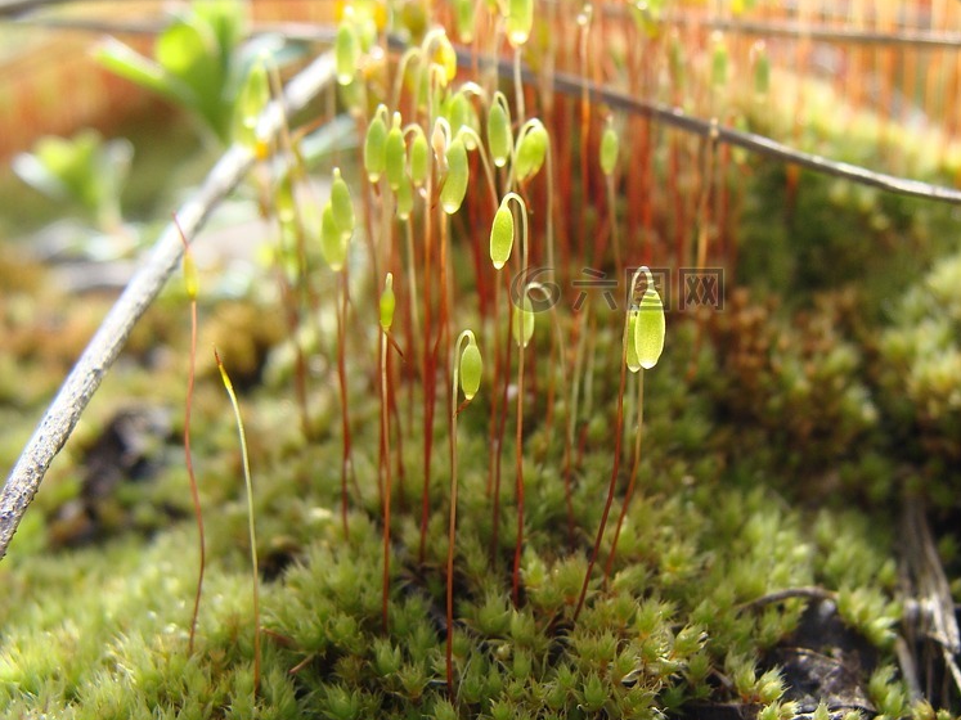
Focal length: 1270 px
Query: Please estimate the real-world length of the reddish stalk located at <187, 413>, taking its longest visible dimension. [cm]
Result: around 1.6 centimeters
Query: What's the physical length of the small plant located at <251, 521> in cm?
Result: Approximately 1.2 centimeters.
